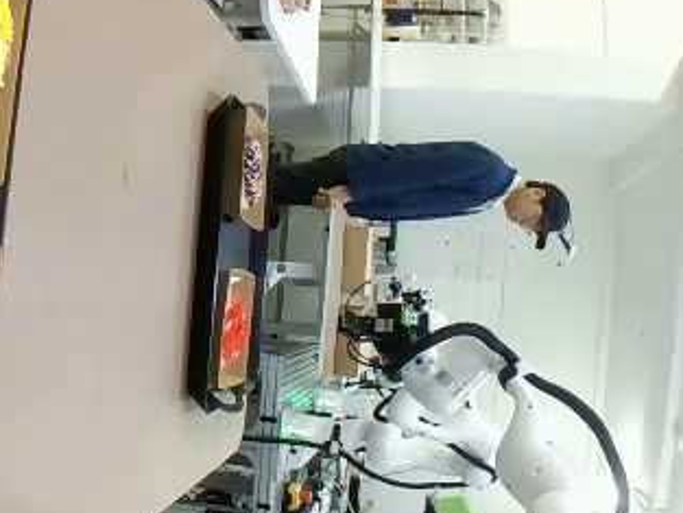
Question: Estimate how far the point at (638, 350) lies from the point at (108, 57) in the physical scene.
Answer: 463.0 centimetres

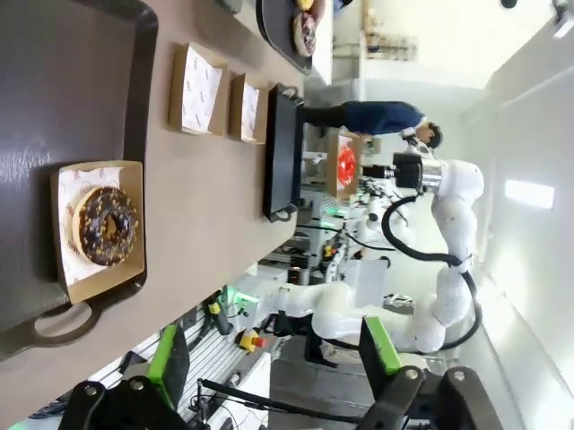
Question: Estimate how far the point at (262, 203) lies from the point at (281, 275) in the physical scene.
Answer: 189.3 centimetres

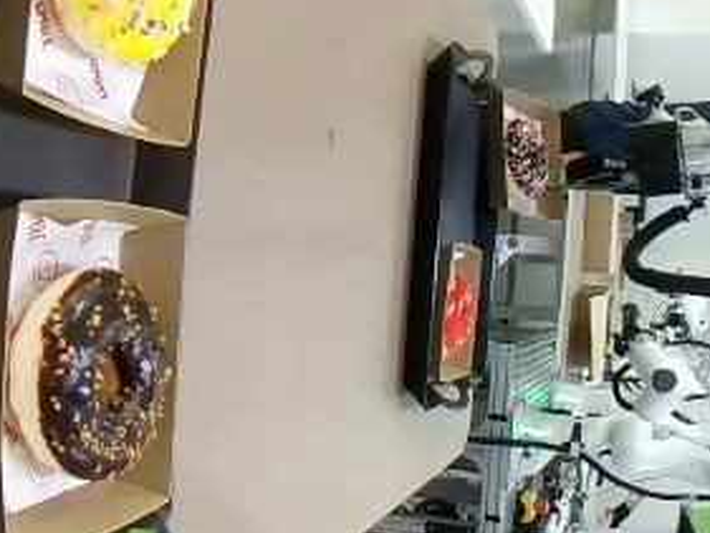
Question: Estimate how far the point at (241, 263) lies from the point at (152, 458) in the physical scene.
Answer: 18.3 centimetres

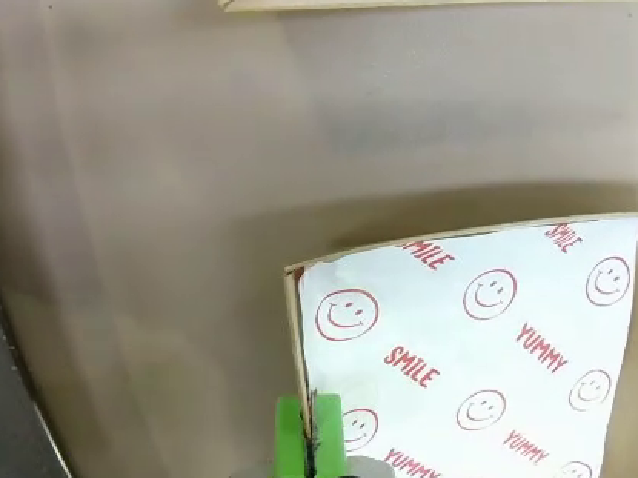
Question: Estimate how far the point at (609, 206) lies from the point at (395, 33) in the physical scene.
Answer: 9.0 centimetres

